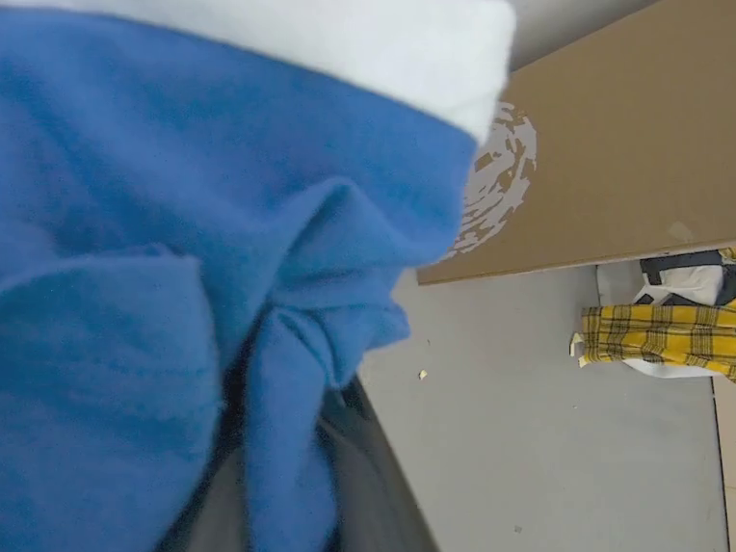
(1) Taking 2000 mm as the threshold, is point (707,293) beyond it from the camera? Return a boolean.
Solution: False
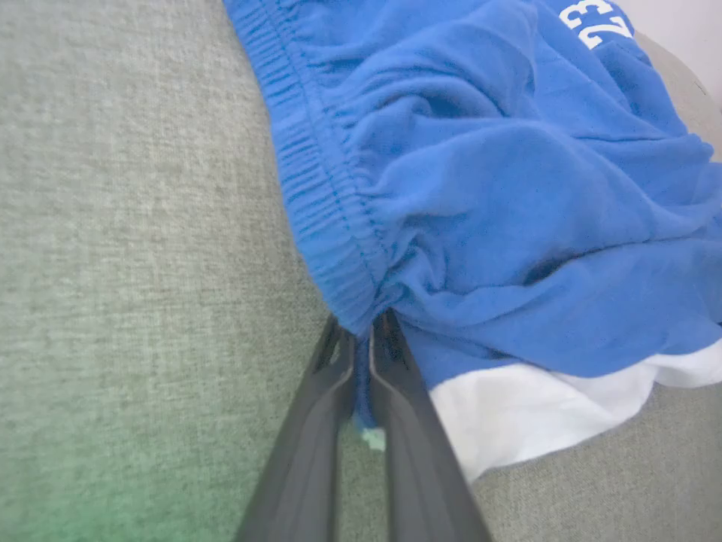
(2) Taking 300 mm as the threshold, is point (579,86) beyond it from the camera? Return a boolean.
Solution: False
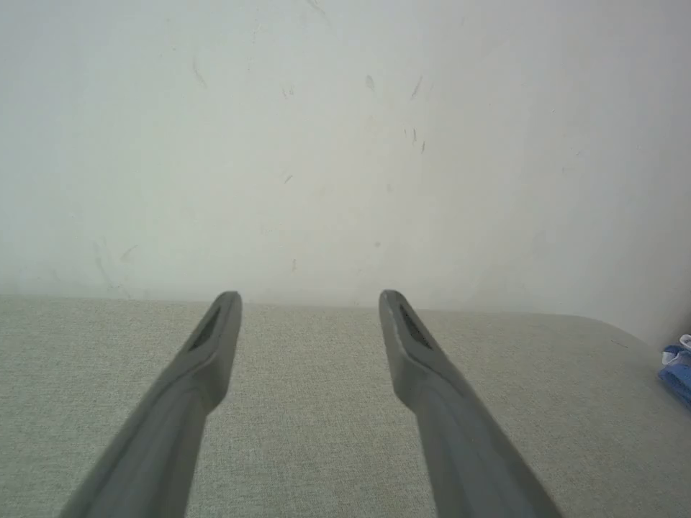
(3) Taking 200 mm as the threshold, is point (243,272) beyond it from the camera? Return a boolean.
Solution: True
